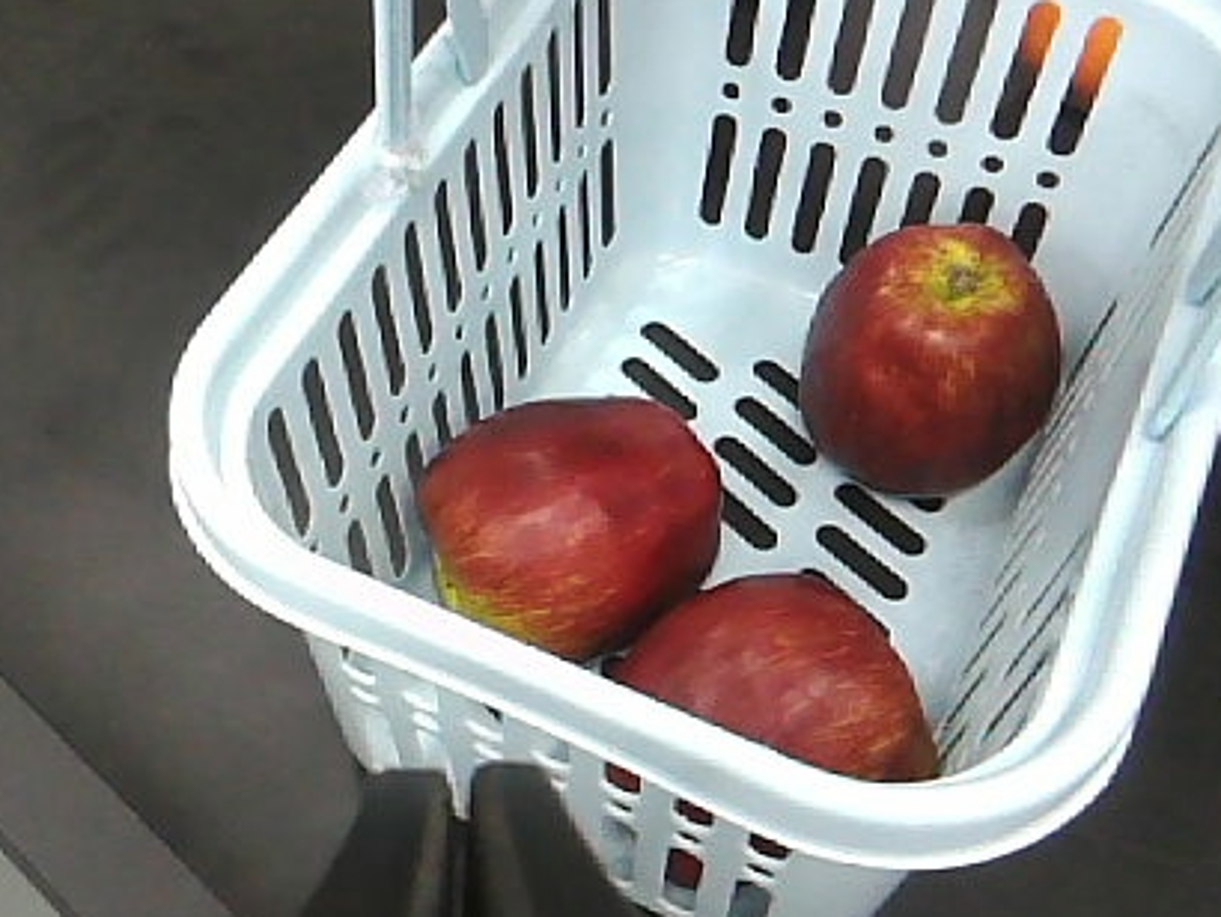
Grasp planning: width of the apple at (936, 346)?

7.4 centimetres

